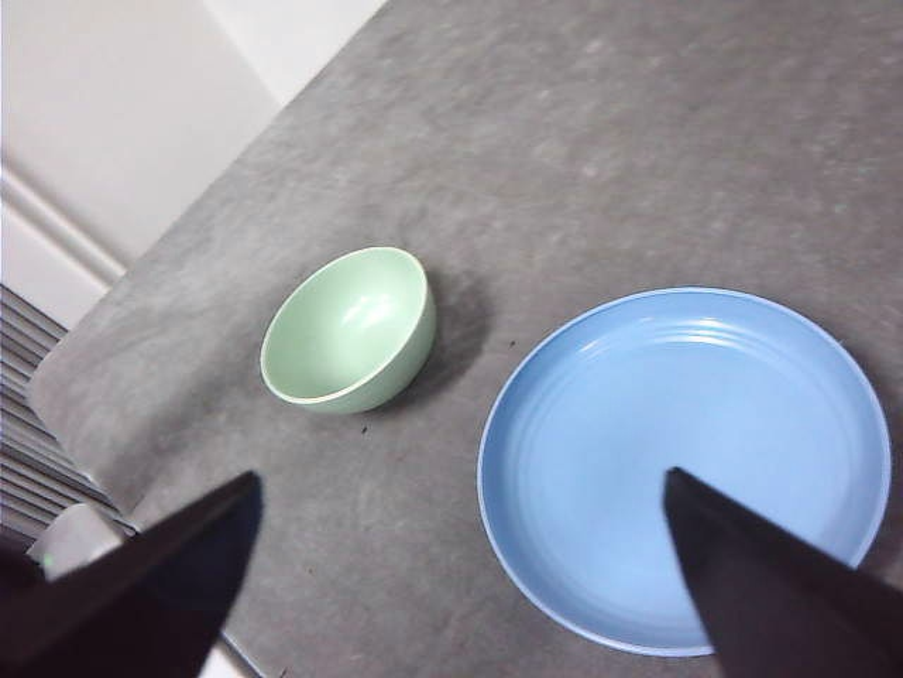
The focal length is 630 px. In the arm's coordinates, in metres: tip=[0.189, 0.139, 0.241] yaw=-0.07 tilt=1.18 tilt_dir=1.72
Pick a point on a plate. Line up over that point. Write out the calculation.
Plate: pixel (720, 384)
Spot straight below the gripper: below the picture
Gap right in the picture ≈ 0.050 m
Gap up in the picture ≈ 0.163 m
Picture right, in the arm's axes = (cos(yaw), sin(yaw)) = (cos(-0.07), sin(-0.07)) = (0.998, -0.070)
Picture up, in the arm's axes = (-sin(yaw), cos(yaw)) = (0.070, 0.998)
Move = gap right × picture right + gap up × picture up = 0.050 × (0.998, -0.070) + 0.163 × (0.070, 0.998) = (0.061, 0.159) m
New position = tip + move = (0.189, 0.139) + (0.061, 0.159) = (0.250, 0.298) m
Length of the move = √(0.061² + 0.159²) = 0.170 m
Lined up before the move (within 0.02 m)? 0.170 ≥ 0.02, so no
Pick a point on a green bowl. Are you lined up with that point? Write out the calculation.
Green bowl: pixel (349, 339)
Spot straight below the gripper: below the picture
Gap right in the picture ≈ -0.205 m
Gap up in the picture ≈ 0.288 m
Picture right, in the arm's axes = (cos(yaw), sin(yaw)) = (cos(-0.07), sin(-0.07)) = (0.998, -0.070)
Picture up, in the arm's axes = (-sin(yaw), cos(yaw)) = (0.070, 0.998)
Move = gap right × picture right + gap up × picture up = -0.205 × (0.998, -0.070) + 0.288 × (0.070, 0.998) = (-0.184, 0.302) m
New position = tip + move = (0.189, 0.139) + (-0.184, 0.302) = (0.005, 0.441) m
Length of the move = √((-0.184)² + 0.302²) = 0.354 m
Lined up (within 0.02 m)? 0.354 ≥ 0.02, so no
